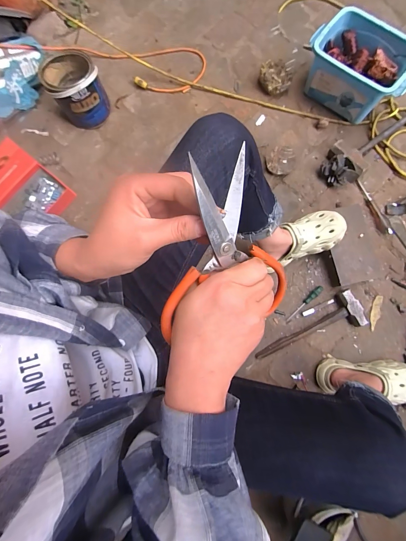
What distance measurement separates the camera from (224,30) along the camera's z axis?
92.6cm

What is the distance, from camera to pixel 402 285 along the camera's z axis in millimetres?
737

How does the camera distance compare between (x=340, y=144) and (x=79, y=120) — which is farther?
(x=79, y=120)

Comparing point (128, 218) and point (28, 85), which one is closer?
point (128, 218)

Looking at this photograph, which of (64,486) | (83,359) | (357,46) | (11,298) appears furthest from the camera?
(357,46)

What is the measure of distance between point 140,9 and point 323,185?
0.94m

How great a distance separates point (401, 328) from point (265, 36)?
3.323 ft

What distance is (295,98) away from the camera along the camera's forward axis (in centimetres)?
86.0

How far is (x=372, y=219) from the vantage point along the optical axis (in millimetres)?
783

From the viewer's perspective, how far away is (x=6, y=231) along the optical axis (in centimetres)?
24.9

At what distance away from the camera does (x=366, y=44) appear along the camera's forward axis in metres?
0.75

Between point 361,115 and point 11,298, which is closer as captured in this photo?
point 11,298

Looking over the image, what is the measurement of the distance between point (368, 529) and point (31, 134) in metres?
1.53

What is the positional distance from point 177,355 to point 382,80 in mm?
923

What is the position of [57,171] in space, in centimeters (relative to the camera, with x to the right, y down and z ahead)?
(-50.2, -34.1, 90.8)

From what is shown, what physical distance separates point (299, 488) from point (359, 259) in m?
0.58

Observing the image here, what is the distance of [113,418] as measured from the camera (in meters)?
0.23

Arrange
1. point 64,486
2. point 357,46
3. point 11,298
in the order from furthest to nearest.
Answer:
point 357,46, point 11,298, point 64,486

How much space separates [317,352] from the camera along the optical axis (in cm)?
73.0

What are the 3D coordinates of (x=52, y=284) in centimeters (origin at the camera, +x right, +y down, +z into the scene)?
(-14.1, 1.3, 24.6)

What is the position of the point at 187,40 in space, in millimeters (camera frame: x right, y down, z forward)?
(-53, -814, 930)

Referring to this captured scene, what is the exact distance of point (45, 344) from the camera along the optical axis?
8.99 inches

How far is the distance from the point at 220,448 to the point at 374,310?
701mm
